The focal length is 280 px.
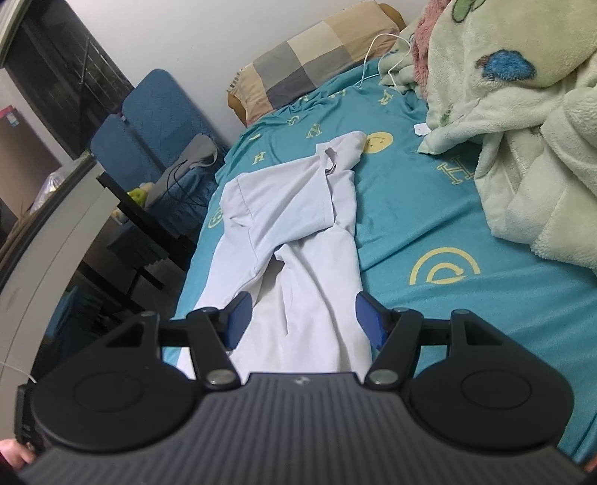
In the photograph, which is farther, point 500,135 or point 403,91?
point 403,91

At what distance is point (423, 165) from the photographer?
0.376 metres

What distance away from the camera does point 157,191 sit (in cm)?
114.0

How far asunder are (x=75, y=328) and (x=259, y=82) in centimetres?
138.1

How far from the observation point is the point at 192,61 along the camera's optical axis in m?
1.091

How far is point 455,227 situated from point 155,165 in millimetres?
1504

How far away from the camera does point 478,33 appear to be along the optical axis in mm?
206

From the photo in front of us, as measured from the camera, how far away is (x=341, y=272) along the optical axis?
292 millimetres

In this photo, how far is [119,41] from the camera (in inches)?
37.53

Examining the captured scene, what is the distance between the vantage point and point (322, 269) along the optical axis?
30.3cm

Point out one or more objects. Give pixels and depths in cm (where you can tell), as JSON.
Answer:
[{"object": "plain white wall", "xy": [209, 33], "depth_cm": 99.7}, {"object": "white desk", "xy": [52, 238]}, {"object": "bed", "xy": [428, 231], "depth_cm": 29.6}, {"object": "checked pillow", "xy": [317, 63], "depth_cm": 85.4}]

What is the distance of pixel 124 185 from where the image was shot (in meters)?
1.394

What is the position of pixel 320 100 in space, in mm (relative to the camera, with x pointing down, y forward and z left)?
(-389, 760, -51)

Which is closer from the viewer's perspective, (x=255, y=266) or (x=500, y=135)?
(x=500, y=135)

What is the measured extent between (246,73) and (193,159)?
43.5 cm

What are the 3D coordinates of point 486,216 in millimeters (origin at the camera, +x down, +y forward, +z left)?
(-17, 259, -201)

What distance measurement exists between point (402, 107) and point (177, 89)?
1.162m

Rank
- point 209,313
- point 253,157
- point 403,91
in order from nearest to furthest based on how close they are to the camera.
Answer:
point 209,313
point 403,91
point 253,157
